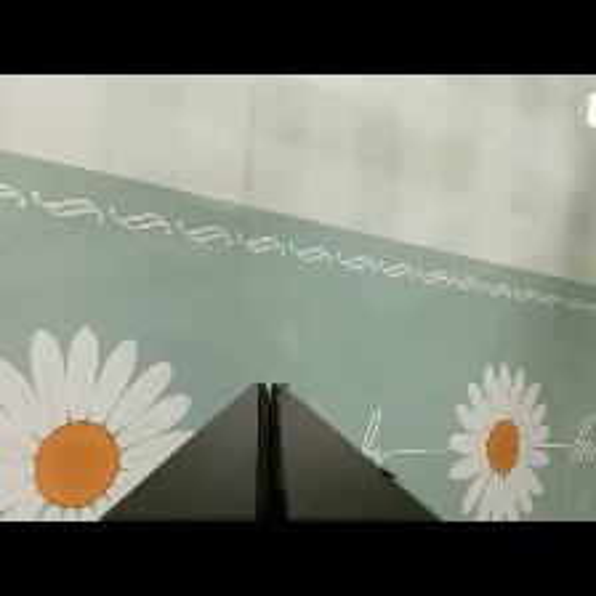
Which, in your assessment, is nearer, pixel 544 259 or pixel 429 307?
pixel 429 307

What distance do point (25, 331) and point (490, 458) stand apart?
0.337m

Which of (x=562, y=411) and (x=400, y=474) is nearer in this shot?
(x=400, y=474)

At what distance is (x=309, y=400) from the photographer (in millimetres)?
365

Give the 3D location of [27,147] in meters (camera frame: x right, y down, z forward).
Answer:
(-0.109, -0.070, 0.278)

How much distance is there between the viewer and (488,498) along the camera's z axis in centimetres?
45.8

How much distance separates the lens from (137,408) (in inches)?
11.95

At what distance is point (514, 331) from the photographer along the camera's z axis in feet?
1.589

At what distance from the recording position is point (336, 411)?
1.238 ft

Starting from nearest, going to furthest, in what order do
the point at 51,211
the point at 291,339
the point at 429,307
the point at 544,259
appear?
the point at 51,211 < the point at 291,339 < the point at 429,307 < the point at 544,259

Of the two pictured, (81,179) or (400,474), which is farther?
(400,474)

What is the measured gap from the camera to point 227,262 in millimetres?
336

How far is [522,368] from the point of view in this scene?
48.9 centimetres

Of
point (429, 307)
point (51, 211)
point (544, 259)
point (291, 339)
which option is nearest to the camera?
point (51, 211)

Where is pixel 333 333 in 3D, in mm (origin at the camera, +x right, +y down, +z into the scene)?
(33, 15, 378)

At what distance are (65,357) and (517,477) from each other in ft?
1.158

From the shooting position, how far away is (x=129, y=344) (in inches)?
11.91

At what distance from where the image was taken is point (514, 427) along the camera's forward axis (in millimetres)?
480

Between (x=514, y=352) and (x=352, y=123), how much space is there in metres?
0.219

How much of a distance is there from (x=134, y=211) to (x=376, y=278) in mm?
163

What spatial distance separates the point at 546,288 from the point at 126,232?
354 mm

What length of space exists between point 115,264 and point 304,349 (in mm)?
120

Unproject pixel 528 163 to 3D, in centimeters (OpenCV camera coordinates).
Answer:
(19.5, -11.3, 49.8)
